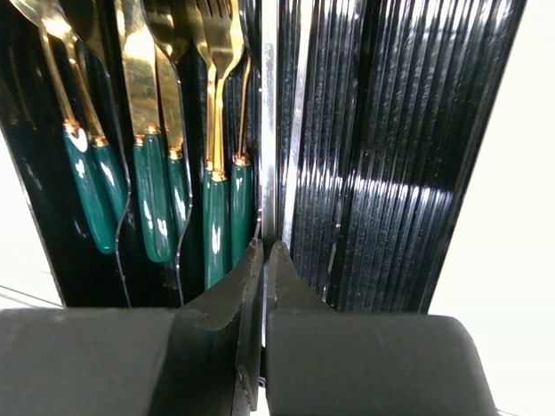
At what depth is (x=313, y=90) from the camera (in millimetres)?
160

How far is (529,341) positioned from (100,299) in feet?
0.898

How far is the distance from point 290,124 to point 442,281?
11.9cm

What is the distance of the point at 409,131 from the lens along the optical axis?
0.155 m

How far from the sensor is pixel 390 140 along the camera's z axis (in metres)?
0.159

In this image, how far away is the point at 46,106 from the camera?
0.625 feet

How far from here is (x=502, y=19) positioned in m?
0.127

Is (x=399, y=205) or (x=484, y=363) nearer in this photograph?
(x=399, y=205)

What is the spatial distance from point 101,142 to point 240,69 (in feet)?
0.310

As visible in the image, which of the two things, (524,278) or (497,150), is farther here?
(524,278)

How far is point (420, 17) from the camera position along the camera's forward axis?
0.439 ft

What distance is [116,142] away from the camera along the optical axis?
206mm

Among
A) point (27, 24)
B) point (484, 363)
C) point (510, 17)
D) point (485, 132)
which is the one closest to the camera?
point (510, 17)

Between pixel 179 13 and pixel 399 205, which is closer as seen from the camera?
pixel 179 13

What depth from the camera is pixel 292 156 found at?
177 mm

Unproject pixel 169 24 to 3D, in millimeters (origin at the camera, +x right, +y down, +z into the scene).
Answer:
(-47, -80, 150)

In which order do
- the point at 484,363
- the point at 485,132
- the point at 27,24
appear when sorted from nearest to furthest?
the point at 485,132 → the point at 27,24 → the point at 484,363

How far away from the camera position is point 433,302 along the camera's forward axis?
0.655ft

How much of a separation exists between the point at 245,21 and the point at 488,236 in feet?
0.498

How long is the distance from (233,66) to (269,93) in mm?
33

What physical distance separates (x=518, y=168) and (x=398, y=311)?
3.93 inches

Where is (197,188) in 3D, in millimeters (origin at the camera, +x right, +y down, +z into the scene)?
(-46, -12, 203)

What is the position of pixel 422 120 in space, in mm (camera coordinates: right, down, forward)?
(64, -38, 151)
